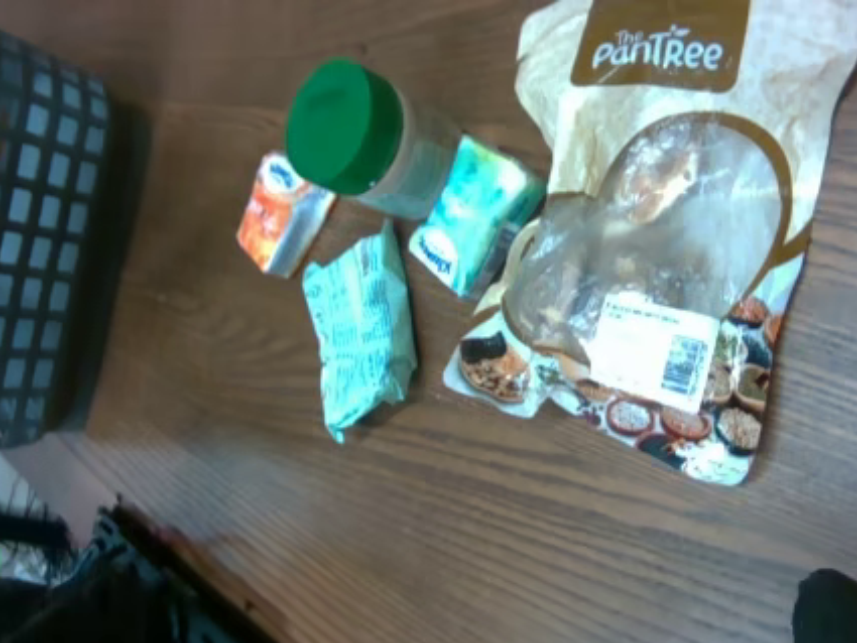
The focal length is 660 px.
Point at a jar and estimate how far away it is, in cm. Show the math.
Position in the image: (372, 144)
Endpoints: (293, 102), (446, 178)
Apparent span = √((446 - 293)² + (178 - 102)²) = 171 px
True span ≈ 9.1 cm
Depth = focal length · true span / apparent span = 660 · 9.1 / 171 = 35.1 cm
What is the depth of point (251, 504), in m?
0.480
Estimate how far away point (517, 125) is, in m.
0.371
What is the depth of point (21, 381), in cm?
58.2
